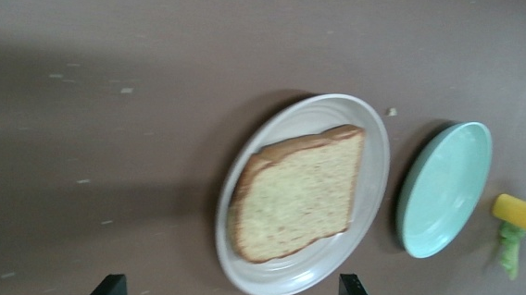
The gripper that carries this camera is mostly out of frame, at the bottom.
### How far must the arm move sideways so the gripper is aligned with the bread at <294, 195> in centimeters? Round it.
4 right

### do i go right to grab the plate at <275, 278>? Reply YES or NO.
YES

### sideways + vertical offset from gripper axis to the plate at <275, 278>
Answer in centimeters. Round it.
3 right / 9 down

